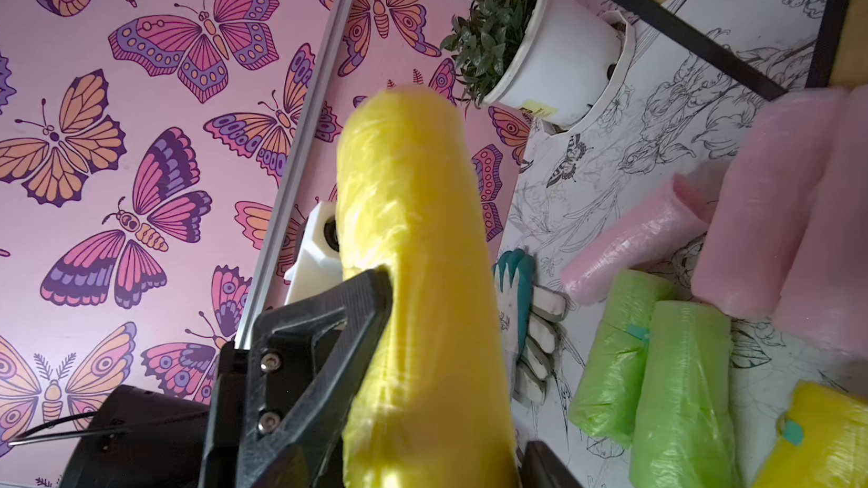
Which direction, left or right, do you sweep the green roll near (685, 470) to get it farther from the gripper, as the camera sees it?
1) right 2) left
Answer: 1) right
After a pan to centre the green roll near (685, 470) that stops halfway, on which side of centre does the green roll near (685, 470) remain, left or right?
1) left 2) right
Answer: 2) right
